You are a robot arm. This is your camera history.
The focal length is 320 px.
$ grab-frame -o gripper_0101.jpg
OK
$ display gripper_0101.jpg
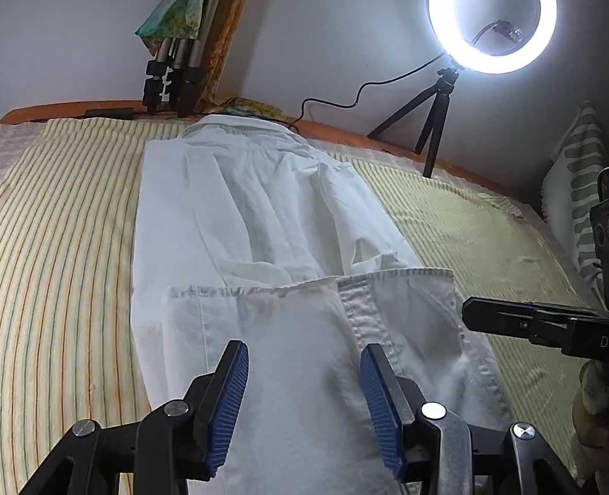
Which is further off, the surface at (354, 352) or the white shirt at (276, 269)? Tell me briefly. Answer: It would be the white shirt at (276, 269).
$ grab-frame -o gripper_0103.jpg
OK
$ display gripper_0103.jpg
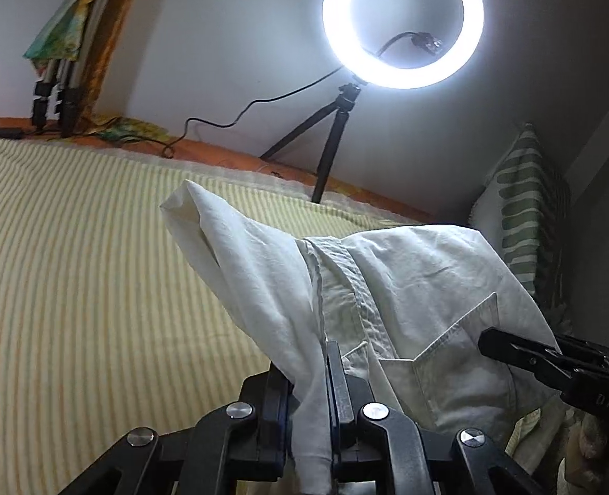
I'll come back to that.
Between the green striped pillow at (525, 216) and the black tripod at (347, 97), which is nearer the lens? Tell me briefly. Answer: The black tripod, by the look of it.
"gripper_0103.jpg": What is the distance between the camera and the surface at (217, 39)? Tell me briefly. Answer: That's 0.375 m.
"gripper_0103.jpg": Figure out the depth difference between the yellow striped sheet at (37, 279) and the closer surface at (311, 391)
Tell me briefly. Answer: Looks like 0.103 m.
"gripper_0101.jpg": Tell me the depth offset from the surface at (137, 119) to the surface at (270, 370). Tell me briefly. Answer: Around -0.180 m, I think.
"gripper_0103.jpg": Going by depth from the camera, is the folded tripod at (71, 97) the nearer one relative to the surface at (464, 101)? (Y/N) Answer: Y
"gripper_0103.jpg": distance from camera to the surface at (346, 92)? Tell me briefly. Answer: About 0.466 m from the camera.
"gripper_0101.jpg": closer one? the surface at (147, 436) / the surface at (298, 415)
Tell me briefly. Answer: It looks like the surface at (147, 436) is nearer.
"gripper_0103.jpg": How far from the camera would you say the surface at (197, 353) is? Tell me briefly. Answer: Its depth is about 0.231 m.
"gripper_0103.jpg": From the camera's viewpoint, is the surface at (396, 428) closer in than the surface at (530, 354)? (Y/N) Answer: Y
